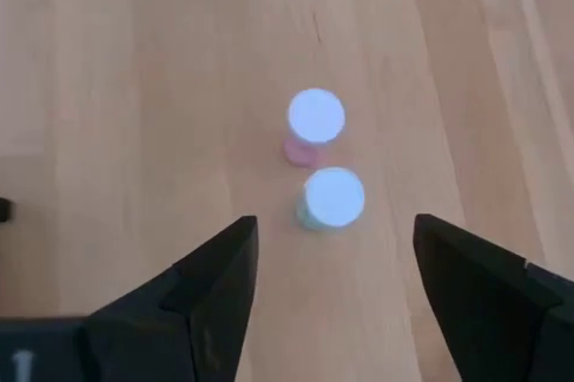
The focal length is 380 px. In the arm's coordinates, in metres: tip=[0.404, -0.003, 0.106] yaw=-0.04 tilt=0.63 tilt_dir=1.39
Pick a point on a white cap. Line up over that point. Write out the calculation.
White cap: pixel (316, 110)
Spot straight below the gripper: (302, 251)
Error right in the picture ≈ 0.000 m
Error up in the picture ≈ 0.059 m
Picture right, in the arm's axes = (cos(yaw), sin(yaw)) = (cos(-0.04), sin(-0.04)) = (0.999, -0.040)
Picture up, in the arm's axes = (-sin(yaw), cos(yaw)) = (0.040, 0.999)
Move = error right × picture right + error up × picture up = 0.000 × (0.999, -0.040) + 0.059 × (0.040, 0.999) = (0.002, 0.059) m
Target = tip + move = (0.404, -0.003) + (0.002, 0.059) = (0.406, 0.056) m
Length of the move = √(0.002² + 0.059²) = 0.059 m
Lined up already (within 0.02 m)? 0.059 ≥ 0.02, so no
